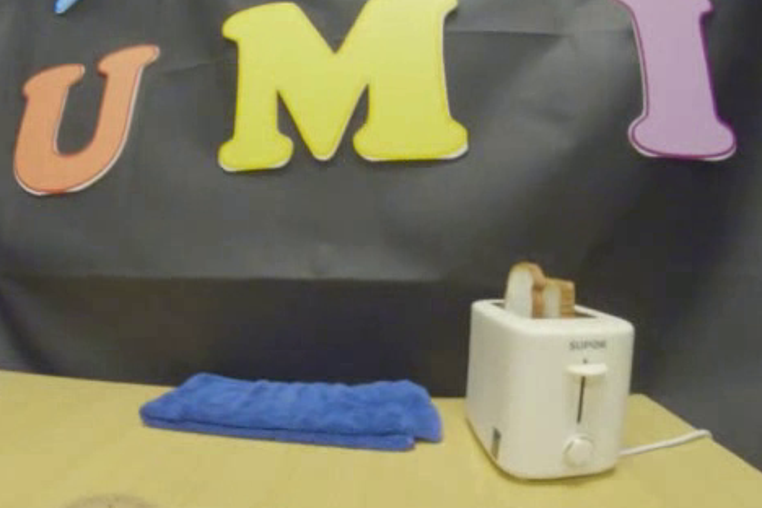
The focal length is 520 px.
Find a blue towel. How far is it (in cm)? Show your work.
Location: (378, 414)
Edges: (142, 407), (438, 417)
Size in the image = √((438 - 142)² + (417 - 407)²) = 296 px
Actual size ≈ 36.7 cm
Depth = focal length × actual size / size in the image = 520 × 36.7 / 296 = 64.5 cm
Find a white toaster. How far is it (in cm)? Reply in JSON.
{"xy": [544, 362], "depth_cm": 43.9}
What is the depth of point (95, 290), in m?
0.78
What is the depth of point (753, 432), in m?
0.57
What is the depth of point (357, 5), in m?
0.64
